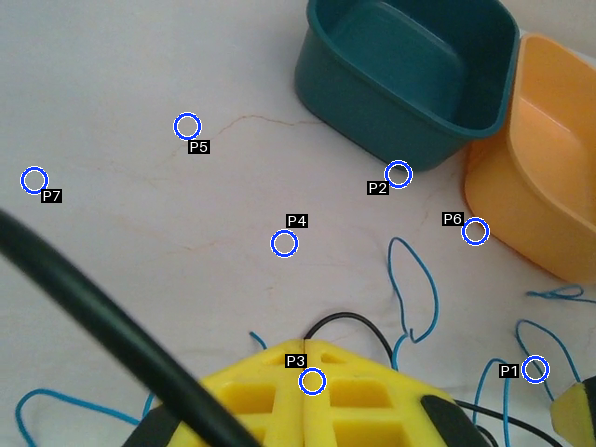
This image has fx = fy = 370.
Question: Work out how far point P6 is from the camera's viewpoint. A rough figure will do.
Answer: 30 cm

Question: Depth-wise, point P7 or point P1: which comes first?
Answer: Point P7

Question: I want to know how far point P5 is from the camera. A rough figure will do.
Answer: 25 cm

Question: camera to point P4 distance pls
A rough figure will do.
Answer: 23 cm

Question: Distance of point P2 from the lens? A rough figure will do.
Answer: 29 cm

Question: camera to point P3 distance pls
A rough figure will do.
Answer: 7 cm

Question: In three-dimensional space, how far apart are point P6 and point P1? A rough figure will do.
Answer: 11 cm

